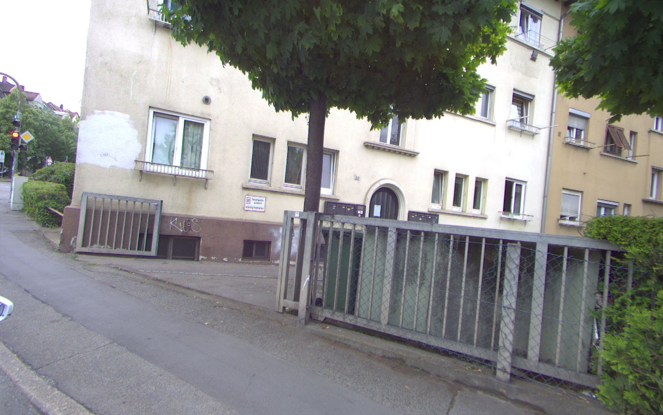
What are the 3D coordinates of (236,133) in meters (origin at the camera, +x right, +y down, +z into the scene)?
(-2.21, -1.82, 7.76)

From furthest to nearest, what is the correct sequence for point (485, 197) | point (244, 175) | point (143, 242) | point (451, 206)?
point (485, 197), point (451, 206), point (244, 175), point (143, 242)

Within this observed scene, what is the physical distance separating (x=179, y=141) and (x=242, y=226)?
2189 mm

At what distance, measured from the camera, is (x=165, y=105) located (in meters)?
7.13

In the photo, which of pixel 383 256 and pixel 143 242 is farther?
pixel 143 242

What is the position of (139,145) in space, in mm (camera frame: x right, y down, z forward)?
(-3958, -1405, 6968)

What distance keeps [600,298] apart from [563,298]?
29 cm

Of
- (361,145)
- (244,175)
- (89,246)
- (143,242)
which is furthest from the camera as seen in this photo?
(361,145)

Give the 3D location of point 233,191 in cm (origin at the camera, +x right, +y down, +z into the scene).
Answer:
(-227, -56, 777)

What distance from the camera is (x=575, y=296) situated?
110 inches

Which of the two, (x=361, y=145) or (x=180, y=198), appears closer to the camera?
(x=180, y=198)

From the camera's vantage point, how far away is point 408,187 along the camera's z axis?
9.87 metres

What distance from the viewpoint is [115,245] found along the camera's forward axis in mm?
6756

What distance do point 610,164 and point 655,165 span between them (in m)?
2.87

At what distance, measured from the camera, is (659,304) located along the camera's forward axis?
8.02ft

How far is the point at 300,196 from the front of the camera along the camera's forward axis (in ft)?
27.8

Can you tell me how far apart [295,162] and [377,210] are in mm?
2637

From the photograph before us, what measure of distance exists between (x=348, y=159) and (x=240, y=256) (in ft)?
11.9

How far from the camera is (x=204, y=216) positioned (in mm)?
7554

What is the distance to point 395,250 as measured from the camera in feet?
11.3

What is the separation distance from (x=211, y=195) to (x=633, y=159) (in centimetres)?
1674

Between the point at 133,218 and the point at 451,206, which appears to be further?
the point at 451,206

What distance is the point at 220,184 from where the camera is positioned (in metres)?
7.65
